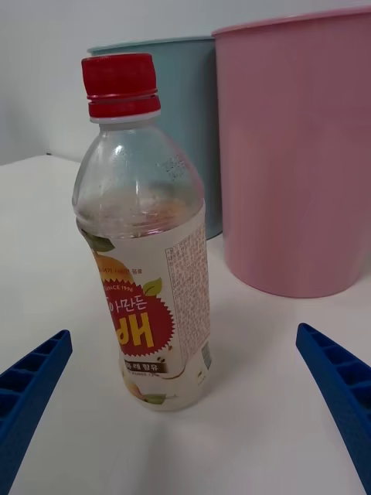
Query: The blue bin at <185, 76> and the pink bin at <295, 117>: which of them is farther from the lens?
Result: blue bin
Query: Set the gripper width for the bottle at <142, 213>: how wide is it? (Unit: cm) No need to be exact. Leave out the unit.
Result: 6
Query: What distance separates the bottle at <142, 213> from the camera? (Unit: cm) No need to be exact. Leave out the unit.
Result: 13
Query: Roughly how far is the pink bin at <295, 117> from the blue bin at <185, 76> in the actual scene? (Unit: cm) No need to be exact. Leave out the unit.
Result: 13
